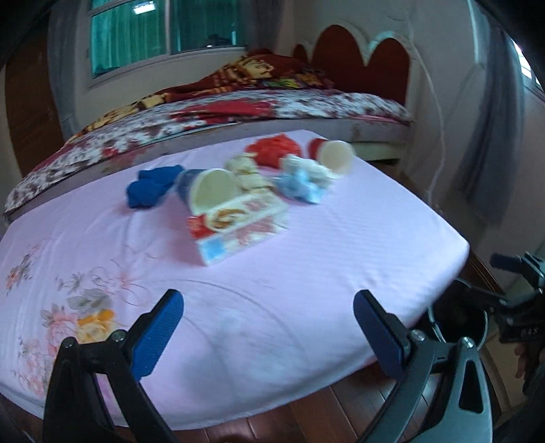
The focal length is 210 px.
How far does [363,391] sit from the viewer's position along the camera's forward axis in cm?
40.6

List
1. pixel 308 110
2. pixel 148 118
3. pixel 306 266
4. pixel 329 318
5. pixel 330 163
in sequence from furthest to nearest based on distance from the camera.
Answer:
pixel 308 110 → pixel 148 118 → pixel 330 163 → pixel 306 266 → pixel 329 318

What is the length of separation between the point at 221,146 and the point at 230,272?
0.390 metres

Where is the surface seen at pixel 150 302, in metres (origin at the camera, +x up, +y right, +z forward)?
(-0.072, -0.119, 0.183)

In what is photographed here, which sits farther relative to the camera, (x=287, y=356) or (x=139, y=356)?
(x=287, y=356)

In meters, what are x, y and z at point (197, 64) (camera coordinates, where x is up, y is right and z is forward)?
(1.525, -0.633, 1.364)

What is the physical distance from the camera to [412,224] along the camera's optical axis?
0.835 feet

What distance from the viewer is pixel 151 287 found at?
0.645 feet

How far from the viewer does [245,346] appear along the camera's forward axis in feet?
0.505

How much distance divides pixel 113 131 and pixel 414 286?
2.493 ft

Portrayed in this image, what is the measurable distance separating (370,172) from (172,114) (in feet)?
1.769

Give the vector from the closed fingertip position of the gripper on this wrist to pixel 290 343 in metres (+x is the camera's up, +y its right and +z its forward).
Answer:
(-0.056, 0.019, 0.024)

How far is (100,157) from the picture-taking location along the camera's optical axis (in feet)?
1.436

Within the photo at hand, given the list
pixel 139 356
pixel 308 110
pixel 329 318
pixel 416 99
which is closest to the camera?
pixel 139 356

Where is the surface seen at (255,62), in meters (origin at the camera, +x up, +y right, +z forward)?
(1.239, -0.081, 1.152)

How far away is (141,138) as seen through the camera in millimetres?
476

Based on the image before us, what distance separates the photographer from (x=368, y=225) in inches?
10.15

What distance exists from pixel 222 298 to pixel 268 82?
1454 mm

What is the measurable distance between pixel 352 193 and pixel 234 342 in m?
0.277

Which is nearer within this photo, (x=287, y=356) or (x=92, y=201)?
(x=287, y=356)

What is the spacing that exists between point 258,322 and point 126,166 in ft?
1.930

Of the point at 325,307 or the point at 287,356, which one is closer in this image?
the point at 287,356

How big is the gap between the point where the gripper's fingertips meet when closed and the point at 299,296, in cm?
7.0

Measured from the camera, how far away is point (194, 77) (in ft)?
4.685

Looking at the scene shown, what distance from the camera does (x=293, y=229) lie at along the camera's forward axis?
25.7 cm

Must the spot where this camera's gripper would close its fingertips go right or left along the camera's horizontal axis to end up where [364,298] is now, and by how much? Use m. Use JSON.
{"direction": "right", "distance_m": 0.052}

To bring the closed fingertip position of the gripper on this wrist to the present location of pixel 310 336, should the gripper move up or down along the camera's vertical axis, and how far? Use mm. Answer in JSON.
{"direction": "down", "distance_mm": 53}
